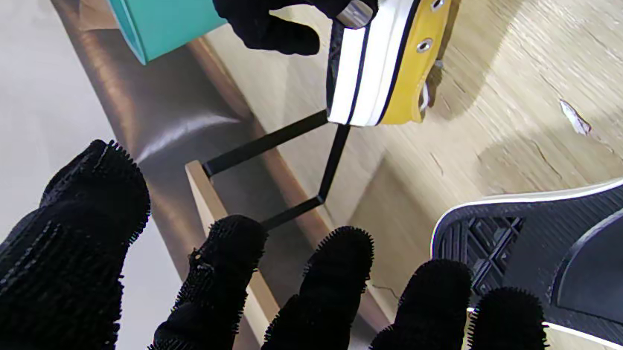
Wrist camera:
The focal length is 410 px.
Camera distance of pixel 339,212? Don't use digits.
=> fifty-one centimetres
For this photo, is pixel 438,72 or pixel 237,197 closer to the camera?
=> pixel 438,72
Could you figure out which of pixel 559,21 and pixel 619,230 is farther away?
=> pixel 559,21
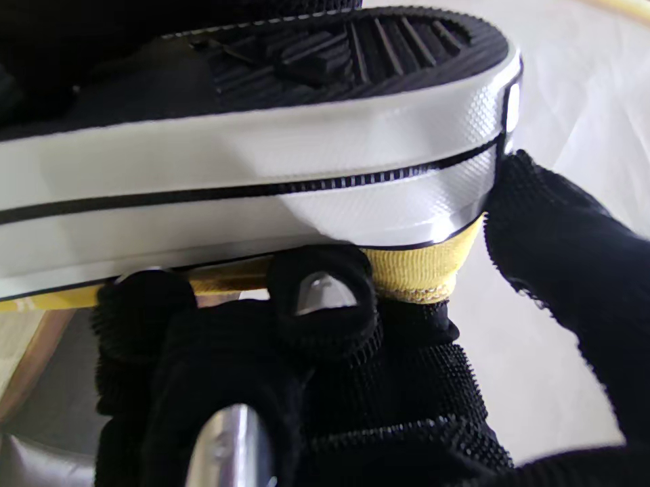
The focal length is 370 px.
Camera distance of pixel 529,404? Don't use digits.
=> fifty centimetres
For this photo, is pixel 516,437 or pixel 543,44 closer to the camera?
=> pixel 516,437
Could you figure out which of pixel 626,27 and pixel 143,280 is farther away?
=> pixel 626,27
